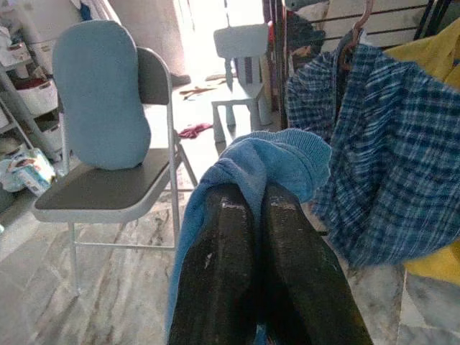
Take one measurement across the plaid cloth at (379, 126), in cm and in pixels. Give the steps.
True size ≈ 30.2 cm
Endpoints: (357, 46), (415, 257)
Size in pixels = √((415 − 357)² + (257 − 46)²) = 219 px
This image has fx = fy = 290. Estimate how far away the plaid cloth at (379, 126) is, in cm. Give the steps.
Distance = focal length × true size ÷ size in pixels = 290 × 30.2 ÷ 219 = 40.0 cm
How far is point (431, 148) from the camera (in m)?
0.35
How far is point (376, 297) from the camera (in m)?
0.89
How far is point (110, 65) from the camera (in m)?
0.85
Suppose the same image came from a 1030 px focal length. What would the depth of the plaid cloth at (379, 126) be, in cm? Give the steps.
Distance = focal length × true size ÷ size in pixels = 1030 × 30.2 ÷ 219 = 142.0 cm
